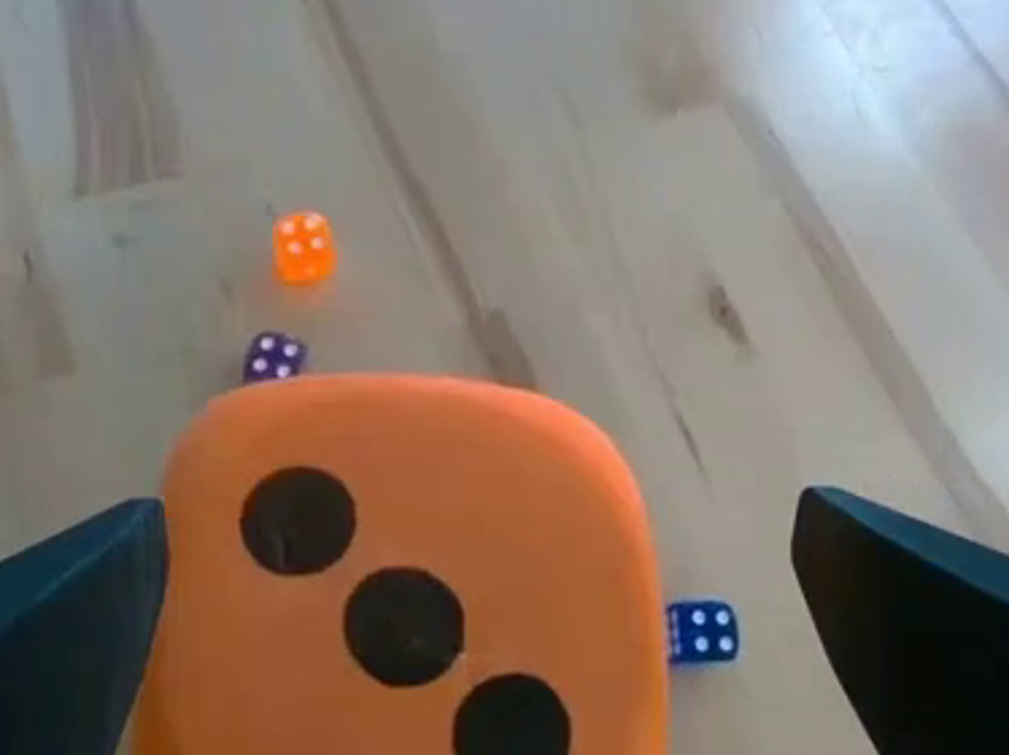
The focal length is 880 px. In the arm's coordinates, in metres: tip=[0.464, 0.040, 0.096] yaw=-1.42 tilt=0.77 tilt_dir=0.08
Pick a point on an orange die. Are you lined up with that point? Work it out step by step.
Orange die: pixel (422, 621)
Going straight down, the gripper lands at: (478, 580)
Offset right in the image ≈ -0.008 m
Offset up in the image ≈ -0.006 m
Image right, in the arm's axes = (cos(yaw), sin(yaw)) = (cos(-1.42), sin(-1.42)) = (0.150, -0.989)
Image up, in the arm's axes = (-sin(yaw), cos(yaw)) = (0.989, 0.150)
Move = offset right × image right + offset up × image up = -0.008 × (0.150, -0.989) + (-0.006) × (0.989, 0.150) = (-0.007, 0.007) m
Target = tip + move = (0.464, 0.040) + (-0.007, 0.007) = (0.457, 0.047) m
Distance to move = √((-0.007)² + 0.007²) = 0.010 m
Lined up (within 0.02 m)? 0.010 < 0.02, so yes
